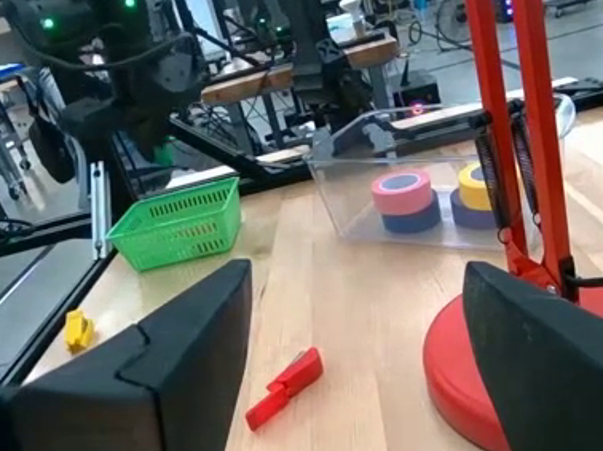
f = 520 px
How far must the jaws travel forward to reach the level of the blue tape roll near (417, 222) in inches?
Answer: That'd be 14.1 in.
Operator check: the pink tape roll near (402, 190) left or right of TCP?
Answer: Pretty sure it's right.
Which side would I find the blue tape roll near (417, 222) on relative to my fingers, left or right?
Answer: The answer is right.
